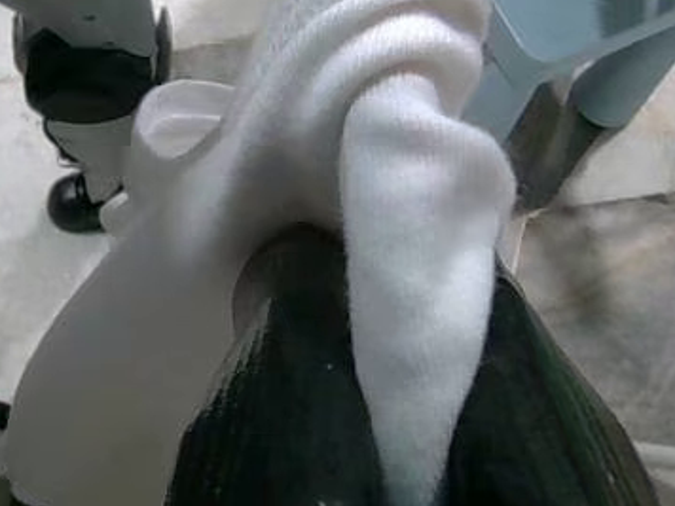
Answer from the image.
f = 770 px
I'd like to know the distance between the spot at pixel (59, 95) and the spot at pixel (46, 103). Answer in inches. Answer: 0.5 in
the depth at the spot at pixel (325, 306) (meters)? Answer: 0.067 m
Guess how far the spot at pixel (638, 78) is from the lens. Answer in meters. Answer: 0.869 m
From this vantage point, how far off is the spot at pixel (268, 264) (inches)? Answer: 3.2 in
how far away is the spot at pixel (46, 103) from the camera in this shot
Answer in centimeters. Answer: 46.0 cm
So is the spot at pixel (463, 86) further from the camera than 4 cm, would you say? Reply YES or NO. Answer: YES
